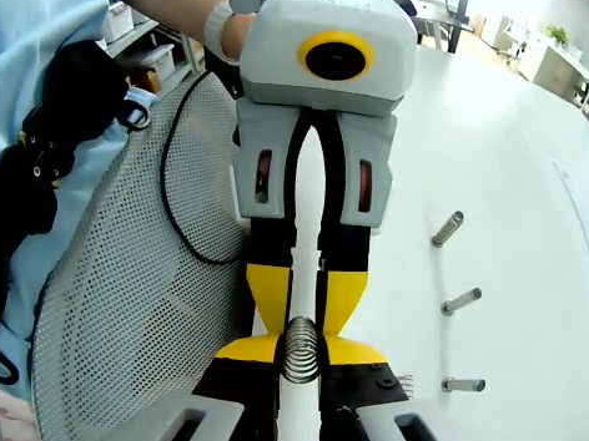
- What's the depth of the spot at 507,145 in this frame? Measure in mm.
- Roughly 373 mm.
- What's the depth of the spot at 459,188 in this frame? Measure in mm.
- Roughly 319 mm.
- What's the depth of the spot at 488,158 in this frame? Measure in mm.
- Roughly 351 mm.
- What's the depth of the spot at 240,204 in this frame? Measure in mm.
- Roughly 124 mm.
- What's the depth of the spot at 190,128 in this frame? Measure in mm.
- Roughly 237 mm.
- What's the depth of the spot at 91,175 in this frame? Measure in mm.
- Roughly 142 mm.
